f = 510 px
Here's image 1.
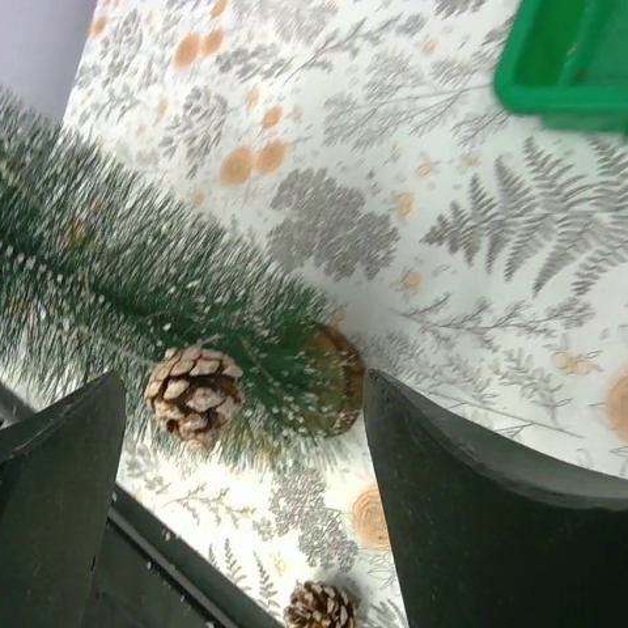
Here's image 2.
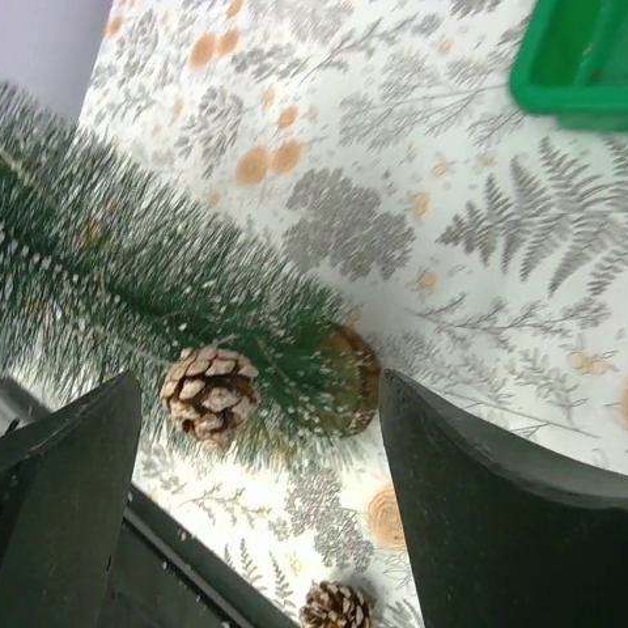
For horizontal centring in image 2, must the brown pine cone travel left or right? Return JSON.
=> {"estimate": "right"}
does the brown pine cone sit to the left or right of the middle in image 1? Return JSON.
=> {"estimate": "left"}
